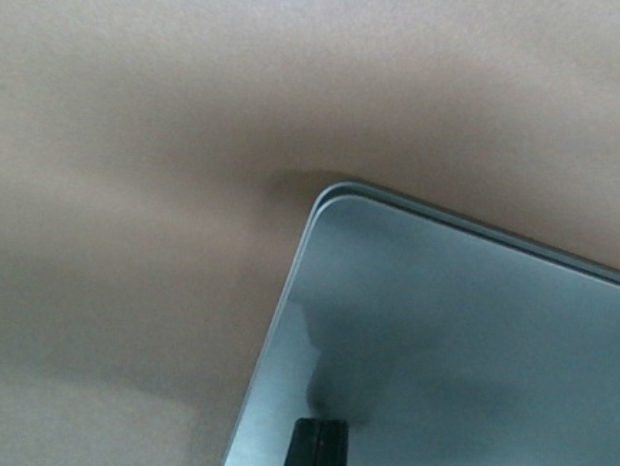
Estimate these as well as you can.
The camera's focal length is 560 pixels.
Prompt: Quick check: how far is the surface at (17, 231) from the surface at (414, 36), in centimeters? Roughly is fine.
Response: approximately 12 cm

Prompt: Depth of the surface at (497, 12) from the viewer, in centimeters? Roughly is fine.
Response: approximately 13 cm

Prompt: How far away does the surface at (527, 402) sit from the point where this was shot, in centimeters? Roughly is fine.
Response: approximately 17 cm

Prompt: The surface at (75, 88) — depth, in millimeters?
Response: approximately 143 mm

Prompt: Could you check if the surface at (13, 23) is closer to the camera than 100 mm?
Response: no

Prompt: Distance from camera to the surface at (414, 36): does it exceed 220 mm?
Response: no

